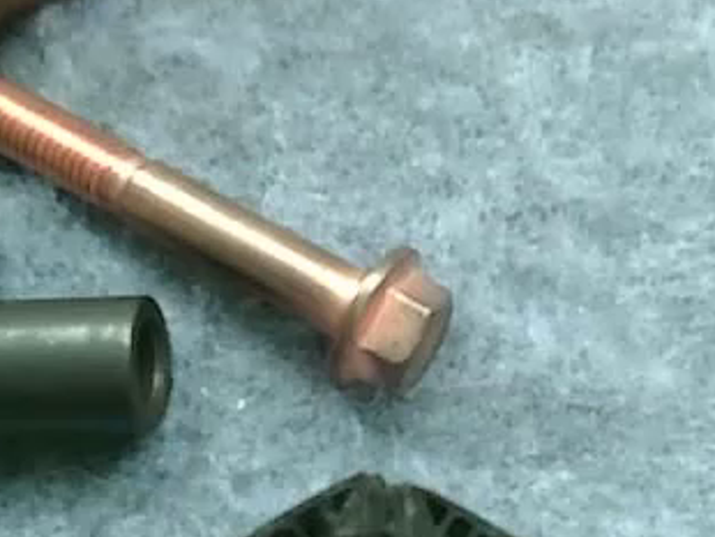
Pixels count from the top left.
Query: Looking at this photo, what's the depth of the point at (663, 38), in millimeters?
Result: about 145 mm
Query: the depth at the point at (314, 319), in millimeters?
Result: about 133 mm
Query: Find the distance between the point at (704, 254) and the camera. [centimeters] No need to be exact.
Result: about 14 cm
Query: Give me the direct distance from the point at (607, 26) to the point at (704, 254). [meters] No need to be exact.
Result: about 0.04 m
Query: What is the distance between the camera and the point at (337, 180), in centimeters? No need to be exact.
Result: about 15 cm
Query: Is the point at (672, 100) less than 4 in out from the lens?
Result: no
